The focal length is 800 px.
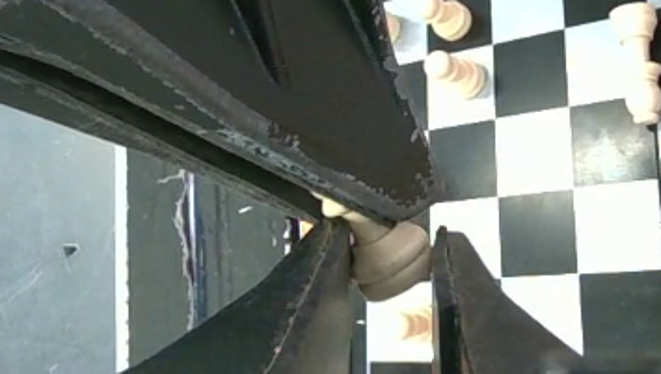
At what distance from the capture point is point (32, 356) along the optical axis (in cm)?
51.6

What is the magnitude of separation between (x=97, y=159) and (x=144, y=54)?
0.409m

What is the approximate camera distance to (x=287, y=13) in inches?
5.10

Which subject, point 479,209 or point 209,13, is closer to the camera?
point 209,13

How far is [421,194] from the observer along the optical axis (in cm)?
14.1

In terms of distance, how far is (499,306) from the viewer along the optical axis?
0.100 m

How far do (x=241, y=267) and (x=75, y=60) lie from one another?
314 mm

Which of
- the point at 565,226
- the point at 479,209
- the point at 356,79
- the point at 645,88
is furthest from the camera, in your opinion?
the point at 479,209

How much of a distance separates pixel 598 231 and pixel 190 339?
0.222 m

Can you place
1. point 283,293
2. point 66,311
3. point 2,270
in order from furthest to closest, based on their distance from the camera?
point 2,270 > point 66,311 > point 283,293

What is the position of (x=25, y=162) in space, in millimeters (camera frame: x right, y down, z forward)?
(-199, -17, 552)

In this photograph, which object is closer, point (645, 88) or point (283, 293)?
point (283, 293)

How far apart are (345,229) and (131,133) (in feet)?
0.125

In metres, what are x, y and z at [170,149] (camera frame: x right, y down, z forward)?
(-0.025, -0.006, 0.132)

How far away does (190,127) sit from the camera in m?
0.122

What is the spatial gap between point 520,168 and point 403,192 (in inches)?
7.04

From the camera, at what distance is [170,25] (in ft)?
0.380

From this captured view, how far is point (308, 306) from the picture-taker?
102mm

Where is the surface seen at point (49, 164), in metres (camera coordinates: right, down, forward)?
(-0.177, -0.015, 0.533)

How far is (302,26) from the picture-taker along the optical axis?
0.430ft

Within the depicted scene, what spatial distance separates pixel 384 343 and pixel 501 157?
92 millimetres

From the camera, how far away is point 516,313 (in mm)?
96

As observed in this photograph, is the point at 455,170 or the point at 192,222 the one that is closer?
the point at 455,170
